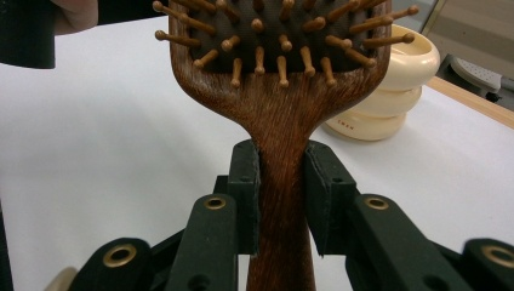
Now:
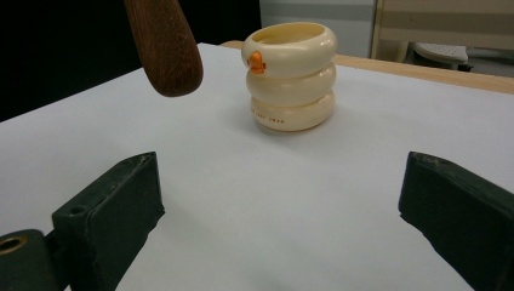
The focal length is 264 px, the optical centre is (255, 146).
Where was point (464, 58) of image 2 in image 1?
[497, 87]
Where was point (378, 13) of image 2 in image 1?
[433, 16]
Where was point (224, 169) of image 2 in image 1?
hidden
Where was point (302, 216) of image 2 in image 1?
hidden
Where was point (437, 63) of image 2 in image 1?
[467, 84]
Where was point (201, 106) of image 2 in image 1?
hidden
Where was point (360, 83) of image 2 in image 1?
[425, 102]
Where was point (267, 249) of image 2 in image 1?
[326, 261]
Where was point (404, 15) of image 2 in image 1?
[459, 25]
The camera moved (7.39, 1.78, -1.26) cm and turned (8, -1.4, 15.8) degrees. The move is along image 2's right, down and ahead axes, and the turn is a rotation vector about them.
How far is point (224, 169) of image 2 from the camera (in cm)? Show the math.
Match in image 1: hidden, so can't triangulate
Depth ≈ 27.0 cm
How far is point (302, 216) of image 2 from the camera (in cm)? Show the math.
Match in image 1: hidden, so can't triangulate
Depth ≈ 21.2 cm
